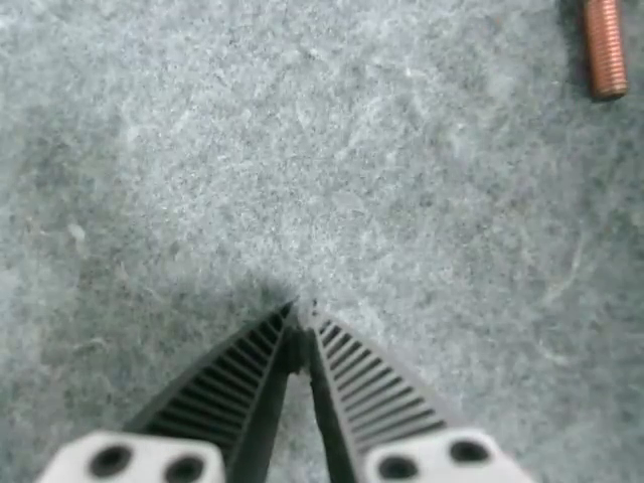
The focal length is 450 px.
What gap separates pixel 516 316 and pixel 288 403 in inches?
2.76

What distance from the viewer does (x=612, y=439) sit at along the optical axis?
0.122 m

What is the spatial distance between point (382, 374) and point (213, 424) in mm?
35

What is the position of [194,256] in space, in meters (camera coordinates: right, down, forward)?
(-0.040, 0.005, 0.142)

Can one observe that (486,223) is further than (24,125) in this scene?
No

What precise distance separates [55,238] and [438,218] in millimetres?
122

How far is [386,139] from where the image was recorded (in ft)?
0.449

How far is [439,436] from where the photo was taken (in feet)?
0.247

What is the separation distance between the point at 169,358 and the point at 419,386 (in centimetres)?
8.3

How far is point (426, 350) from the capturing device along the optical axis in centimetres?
13.0

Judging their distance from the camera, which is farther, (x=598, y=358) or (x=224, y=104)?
(x=224, y=104)

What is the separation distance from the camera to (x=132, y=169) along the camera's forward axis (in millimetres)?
147

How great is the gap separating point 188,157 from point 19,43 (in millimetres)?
76

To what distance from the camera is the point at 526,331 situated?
0.127 meters

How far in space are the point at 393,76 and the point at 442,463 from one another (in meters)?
0.108

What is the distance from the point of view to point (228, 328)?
0.139 metres

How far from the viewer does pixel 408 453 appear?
0.237 feet

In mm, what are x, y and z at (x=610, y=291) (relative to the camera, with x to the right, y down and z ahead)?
(79, 14, 125)

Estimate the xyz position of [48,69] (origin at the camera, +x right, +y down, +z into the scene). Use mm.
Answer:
(-93, -58, 154)

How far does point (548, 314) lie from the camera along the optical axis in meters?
0.127

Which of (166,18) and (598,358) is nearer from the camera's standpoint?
(598,358)
